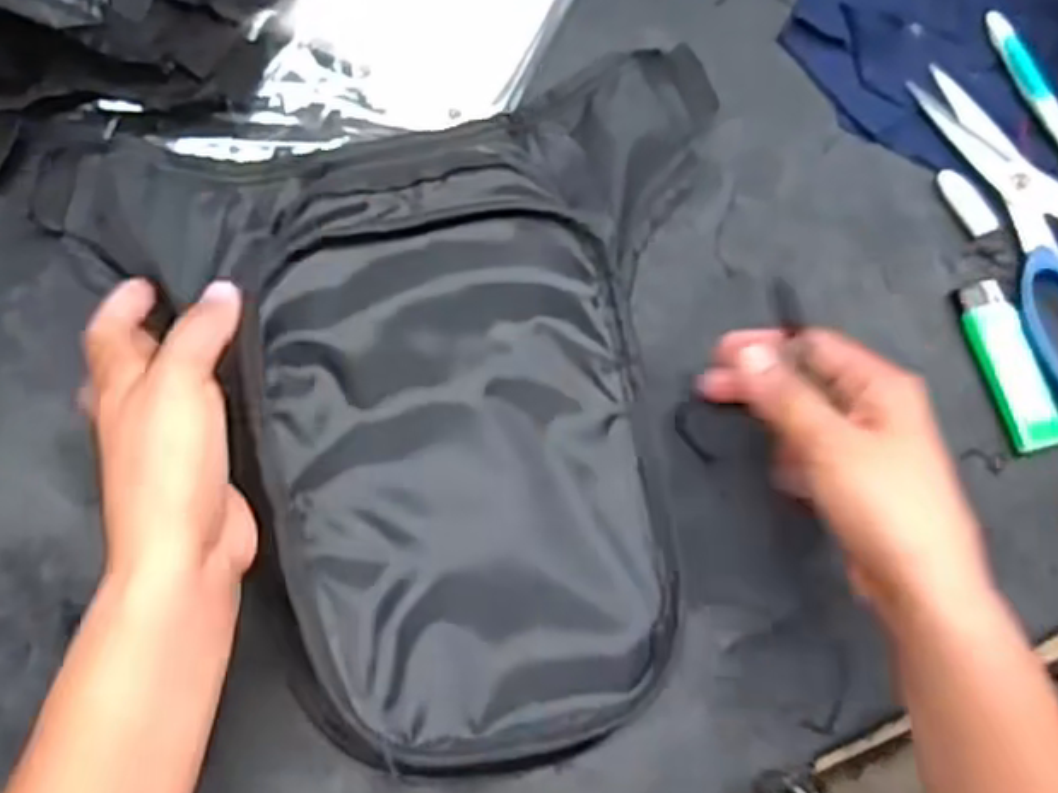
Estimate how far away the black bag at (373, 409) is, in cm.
45.2
